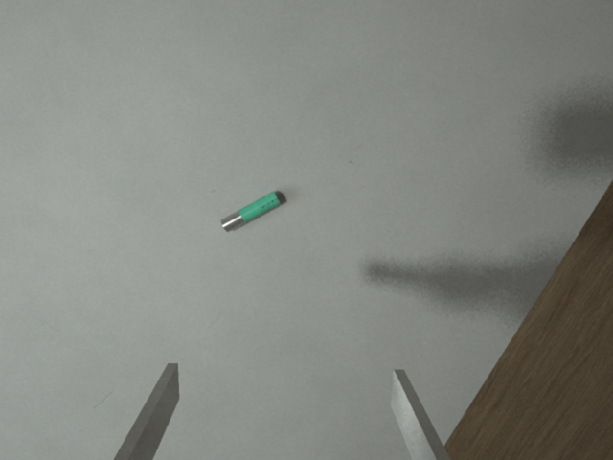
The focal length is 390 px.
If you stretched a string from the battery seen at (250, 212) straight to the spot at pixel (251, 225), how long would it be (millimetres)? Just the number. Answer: 16
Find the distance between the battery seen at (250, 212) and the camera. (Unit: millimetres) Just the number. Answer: 270
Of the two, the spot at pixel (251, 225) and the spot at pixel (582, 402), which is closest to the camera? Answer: spot at pixel (251, 225)
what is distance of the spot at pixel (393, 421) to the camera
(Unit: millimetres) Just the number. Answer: 331
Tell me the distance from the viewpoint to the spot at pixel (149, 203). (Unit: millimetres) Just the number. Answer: 274
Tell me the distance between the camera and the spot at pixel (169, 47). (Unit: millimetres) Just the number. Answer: 251
